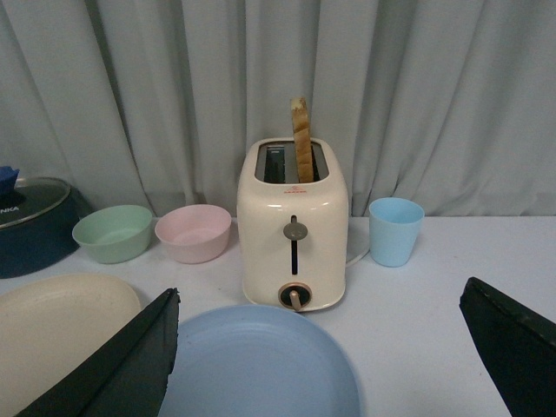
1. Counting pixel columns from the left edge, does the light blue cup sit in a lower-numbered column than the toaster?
no
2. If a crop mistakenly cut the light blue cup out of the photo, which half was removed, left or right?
right
